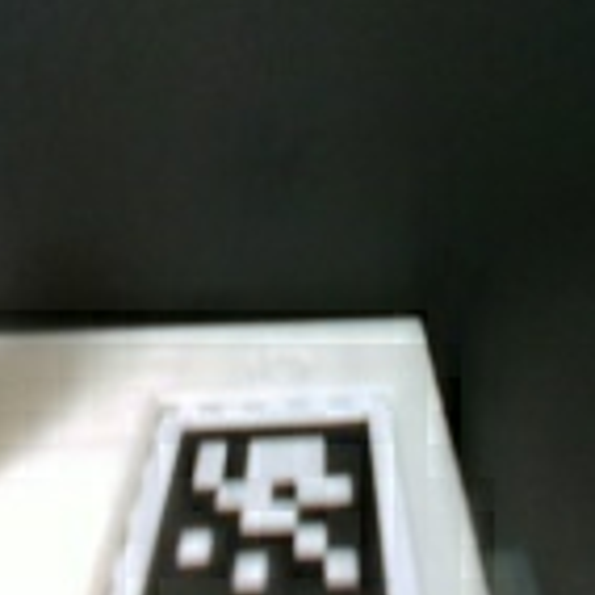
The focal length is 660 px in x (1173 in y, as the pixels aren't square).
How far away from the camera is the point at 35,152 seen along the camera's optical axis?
94 millimetres

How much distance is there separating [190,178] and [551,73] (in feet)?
0.168

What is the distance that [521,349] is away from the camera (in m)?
0.097

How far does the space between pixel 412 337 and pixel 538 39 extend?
29 millimetres

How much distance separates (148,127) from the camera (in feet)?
0.304

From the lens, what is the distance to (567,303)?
3.76 inches

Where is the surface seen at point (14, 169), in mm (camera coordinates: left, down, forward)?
(39, -10, 94)

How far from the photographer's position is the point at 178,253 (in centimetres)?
9.6

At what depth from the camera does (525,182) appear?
0.092 metres

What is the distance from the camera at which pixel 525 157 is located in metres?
0.092

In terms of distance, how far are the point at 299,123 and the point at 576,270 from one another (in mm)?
42

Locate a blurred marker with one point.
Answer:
[278,521]

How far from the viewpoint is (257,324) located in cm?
9.7

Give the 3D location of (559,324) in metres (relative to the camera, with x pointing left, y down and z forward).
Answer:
(-0.039, 0.002, 0.096)
